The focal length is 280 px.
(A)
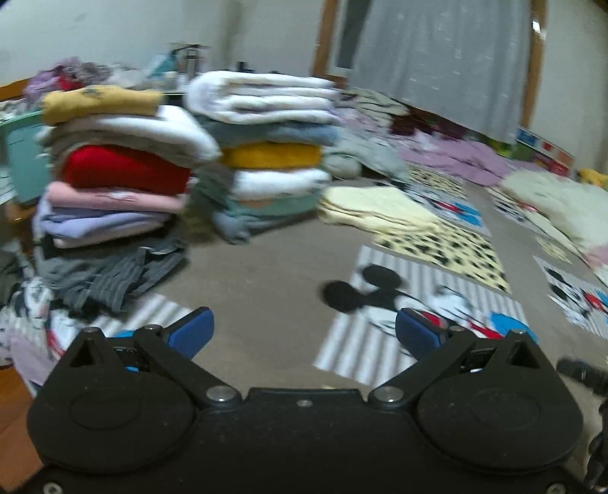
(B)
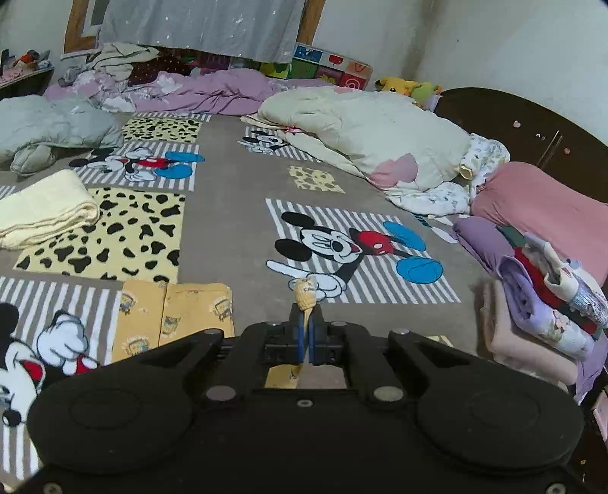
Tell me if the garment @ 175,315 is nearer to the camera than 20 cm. No
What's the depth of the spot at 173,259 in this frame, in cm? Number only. 40.6
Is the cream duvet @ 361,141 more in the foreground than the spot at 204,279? No
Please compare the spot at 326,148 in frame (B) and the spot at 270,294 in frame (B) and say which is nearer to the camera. spot at 270,294 in frame (B)
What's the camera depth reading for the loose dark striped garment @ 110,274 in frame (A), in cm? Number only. 29.5
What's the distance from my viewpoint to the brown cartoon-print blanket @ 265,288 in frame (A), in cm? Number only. 38.2
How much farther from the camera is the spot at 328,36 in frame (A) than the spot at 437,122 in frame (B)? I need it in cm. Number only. 62.3
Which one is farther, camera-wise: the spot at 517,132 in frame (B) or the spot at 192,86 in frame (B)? spot at 192,86 in frame (B)
